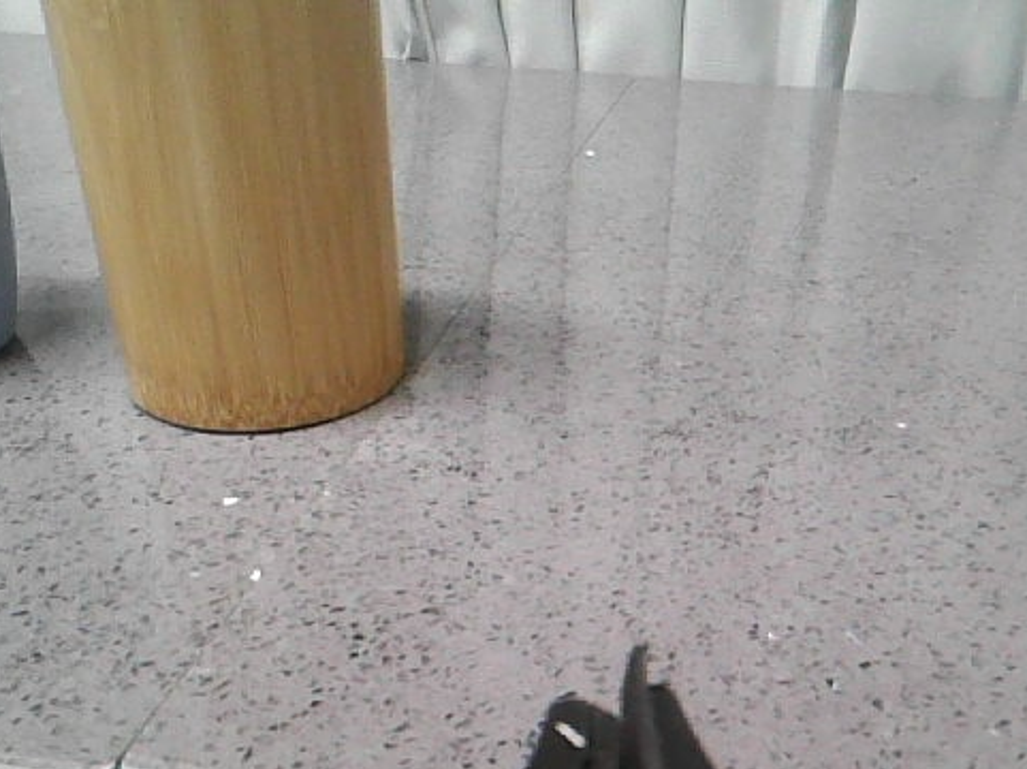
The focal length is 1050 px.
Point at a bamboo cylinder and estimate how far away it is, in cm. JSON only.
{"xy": [229, 127], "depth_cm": 24.9}
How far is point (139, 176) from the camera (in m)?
0.256
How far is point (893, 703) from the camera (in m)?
0.208
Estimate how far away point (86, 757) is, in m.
0.191
